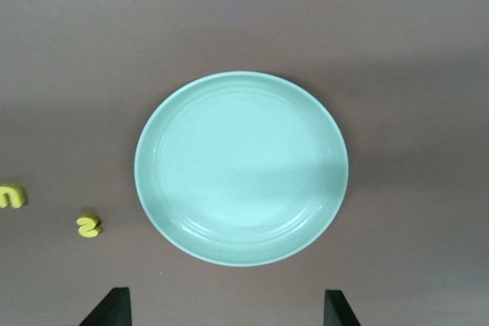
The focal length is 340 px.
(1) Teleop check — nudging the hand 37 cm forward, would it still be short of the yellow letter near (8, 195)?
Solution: no
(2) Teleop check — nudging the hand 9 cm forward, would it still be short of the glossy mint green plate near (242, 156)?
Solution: yes
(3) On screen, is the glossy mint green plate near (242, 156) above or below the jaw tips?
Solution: above
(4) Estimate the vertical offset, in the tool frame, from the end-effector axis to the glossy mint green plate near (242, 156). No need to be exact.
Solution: up 0.06 m
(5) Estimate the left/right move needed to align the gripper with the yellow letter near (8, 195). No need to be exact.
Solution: left 0.24 m
